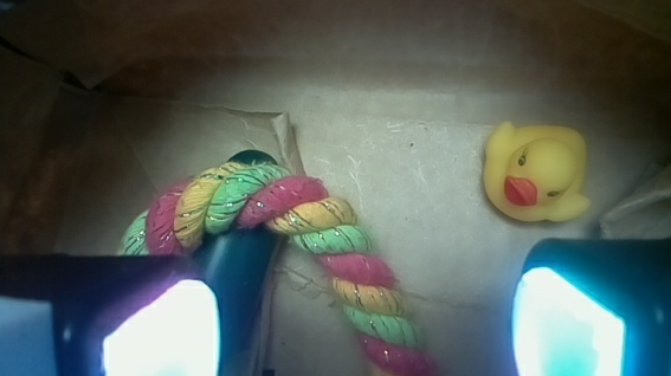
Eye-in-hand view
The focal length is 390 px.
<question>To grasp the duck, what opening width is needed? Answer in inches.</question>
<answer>~1.2 in</answer>
